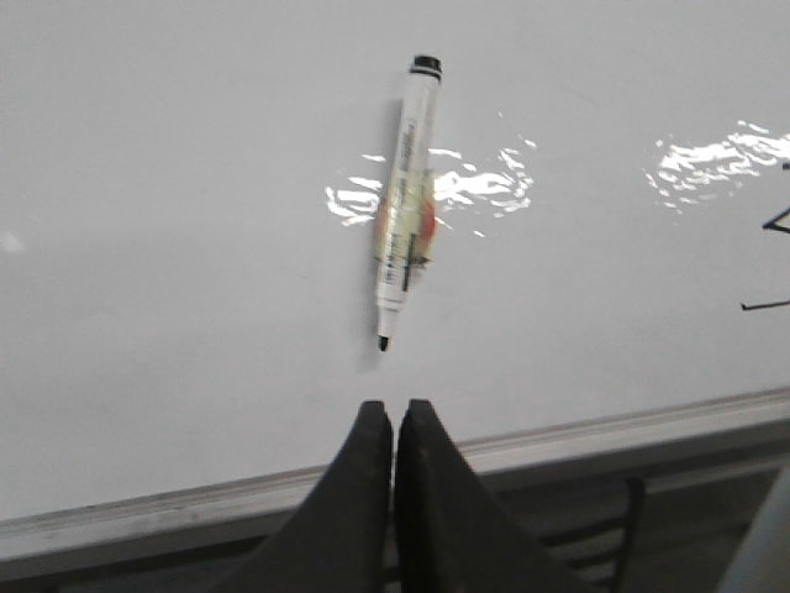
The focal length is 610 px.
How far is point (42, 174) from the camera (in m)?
0.28
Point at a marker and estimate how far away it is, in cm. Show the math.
Pixel: (404, 213)
Opposite edges: (400, 310), (415, 57)
Size in pixels = √((415 - 400)² + (310 - 57)²) = 253 px
Real size ≈ 11.6 cm
Distance from the camera = focal length × real size / size in pixels = 610 × 11.6 / 253 = 28.0 cm
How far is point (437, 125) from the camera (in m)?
0.31
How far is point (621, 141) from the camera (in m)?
0.32
